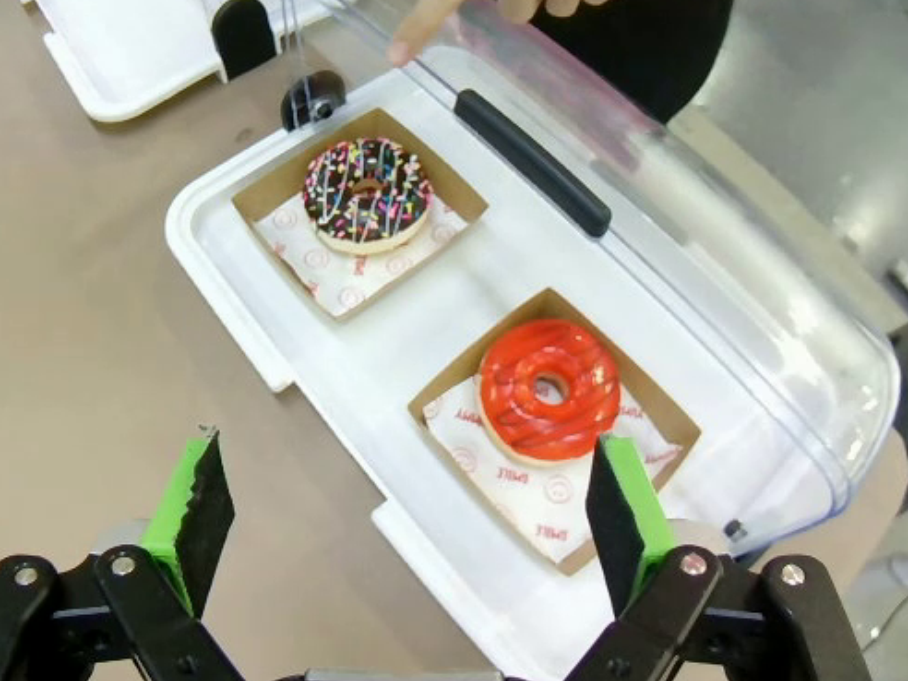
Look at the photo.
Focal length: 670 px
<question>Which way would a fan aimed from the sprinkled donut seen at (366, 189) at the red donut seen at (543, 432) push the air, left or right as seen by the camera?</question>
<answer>right</answer>
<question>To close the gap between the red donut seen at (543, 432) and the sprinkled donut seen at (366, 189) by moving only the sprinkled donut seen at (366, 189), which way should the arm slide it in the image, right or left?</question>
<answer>right</answer>
